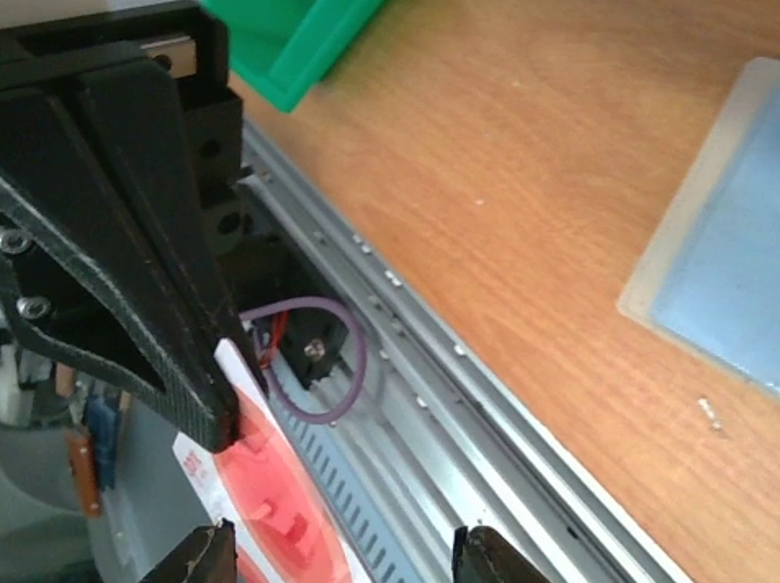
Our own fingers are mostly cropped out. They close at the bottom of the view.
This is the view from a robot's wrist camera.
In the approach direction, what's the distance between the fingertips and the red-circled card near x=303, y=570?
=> approx. 1.4 cm
